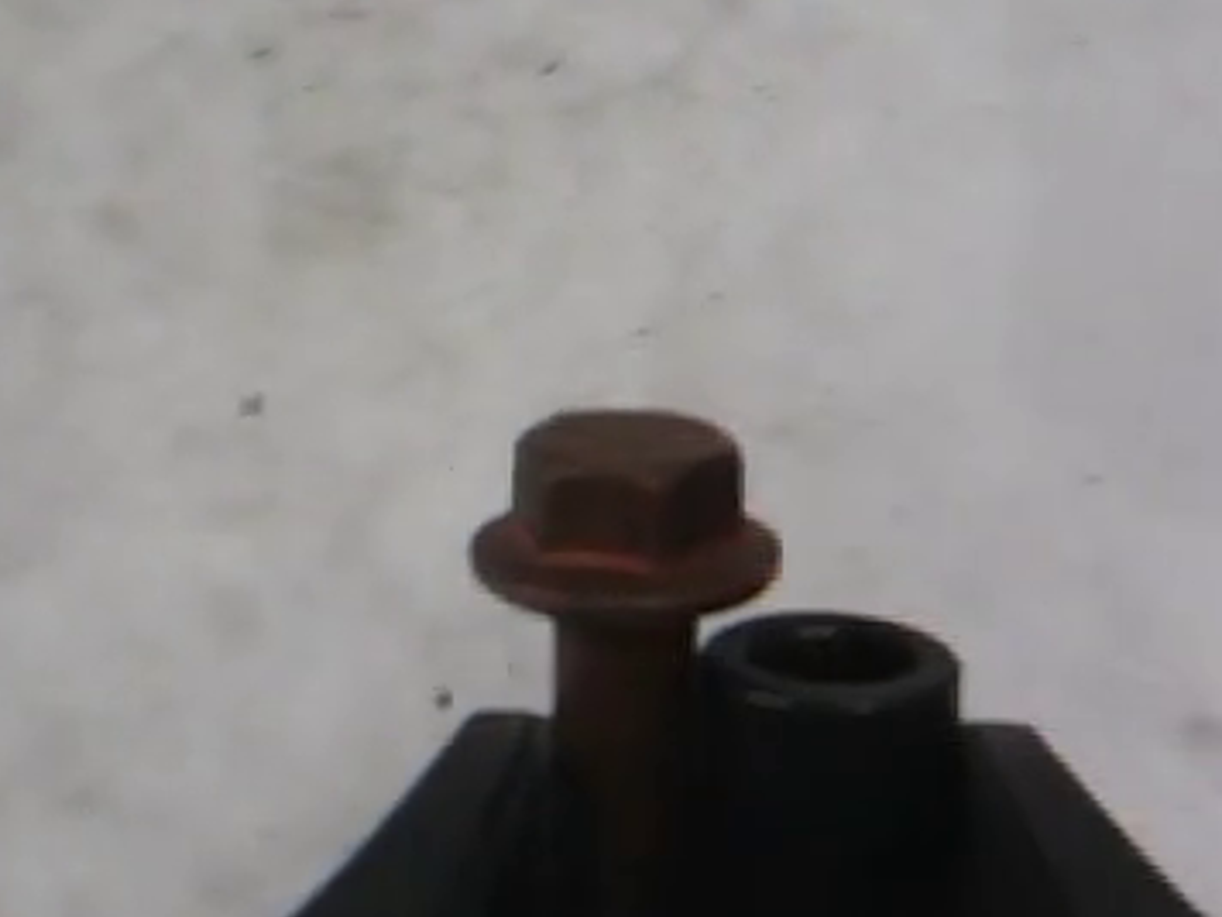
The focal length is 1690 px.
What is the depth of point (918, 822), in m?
0.110
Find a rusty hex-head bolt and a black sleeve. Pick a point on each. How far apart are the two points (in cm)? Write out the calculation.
Rusty hex-head bolt: at (629, 523), depth ≈ 10.8 cm
Black sleeve: at (822, 887), depth ≈ 10.9 cm
Difference across the image ≈ 2.6 cm
Depth difference = 10.9 - 10.8 = 0.1 cm
Straight-line distance = sqrt(difference across the image^2 + depth difference^2) = sqrt(2.6^2 + 0.1^2) = 2.6 cm
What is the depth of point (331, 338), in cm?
22.8
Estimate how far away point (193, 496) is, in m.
0.215
